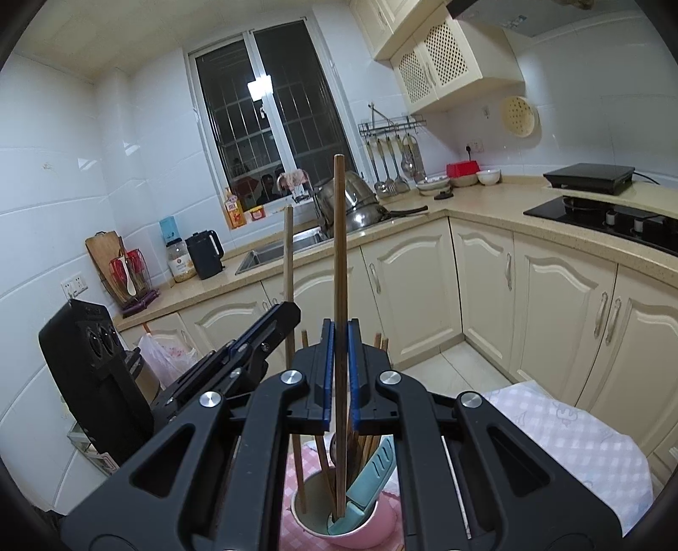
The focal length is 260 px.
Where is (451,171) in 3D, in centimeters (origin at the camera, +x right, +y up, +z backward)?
(70.1, 56.7, -149.4)

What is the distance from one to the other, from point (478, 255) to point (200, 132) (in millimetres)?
1660

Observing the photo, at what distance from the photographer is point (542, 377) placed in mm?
696

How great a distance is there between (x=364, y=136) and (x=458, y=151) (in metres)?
0.701

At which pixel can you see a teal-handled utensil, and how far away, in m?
(373, 471), 0.154 m

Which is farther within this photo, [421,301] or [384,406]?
[421,301]

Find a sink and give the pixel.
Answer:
(271, 250)

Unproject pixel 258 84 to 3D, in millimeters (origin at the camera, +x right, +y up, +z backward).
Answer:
(-543, 1147, -1363)

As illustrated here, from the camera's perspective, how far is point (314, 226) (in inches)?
60.61

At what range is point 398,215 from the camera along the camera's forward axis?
1.147 m

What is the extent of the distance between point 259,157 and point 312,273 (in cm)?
92.1

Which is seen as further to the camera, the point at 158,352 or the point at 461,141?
the point at 461,141

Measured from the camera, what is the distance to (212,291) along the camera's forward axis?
0.995 meters

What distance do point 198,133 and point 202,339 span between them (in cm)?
118.9

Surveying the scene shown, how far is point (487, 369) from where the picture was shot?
3.554 ft

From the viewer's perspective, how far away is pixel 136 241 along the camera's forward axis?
3.852 ft

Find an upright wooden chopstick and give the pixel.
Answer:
[340,237]

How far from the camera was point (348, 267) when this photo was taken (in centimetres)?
108.3

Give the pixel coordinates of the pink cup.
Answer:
[373,526]

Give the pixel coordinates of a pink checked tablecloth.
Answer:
[572, 437]

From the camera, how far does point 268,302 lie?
1052 millimetres

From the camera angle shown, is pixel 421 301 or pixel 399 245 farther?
pixel 421 301
